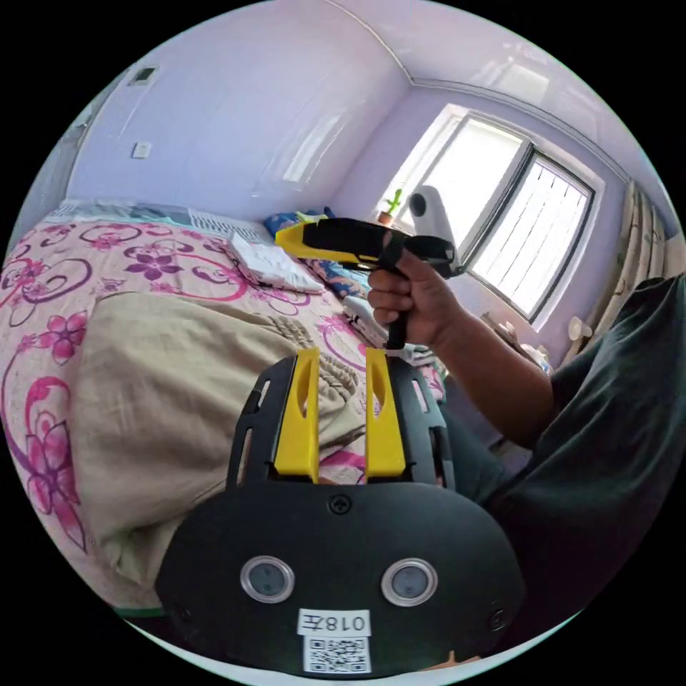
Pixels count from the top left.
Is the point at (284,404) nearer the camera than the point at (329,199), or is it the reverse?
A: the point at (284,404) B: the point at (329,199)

A

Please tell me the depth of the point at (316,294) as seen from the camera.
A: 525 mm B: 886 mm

B

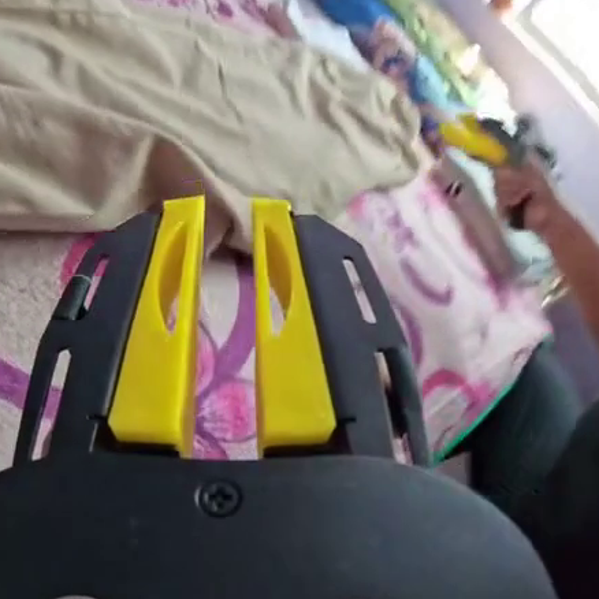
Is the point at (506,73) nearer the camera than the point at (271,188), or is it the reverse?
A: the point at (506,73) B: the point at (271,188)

B

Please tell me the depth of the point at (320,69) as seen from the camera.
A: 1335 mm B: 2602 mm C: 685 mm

C

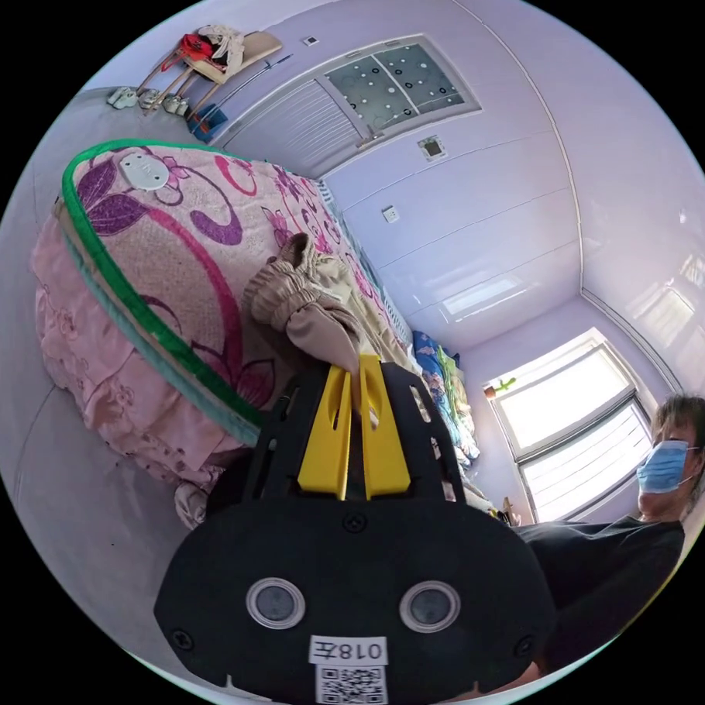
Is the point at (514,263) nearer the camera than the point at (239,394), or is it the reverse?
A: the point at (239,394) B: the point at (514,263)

A

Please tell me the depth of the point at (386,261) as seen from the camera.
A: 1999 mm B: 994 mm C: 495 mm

A

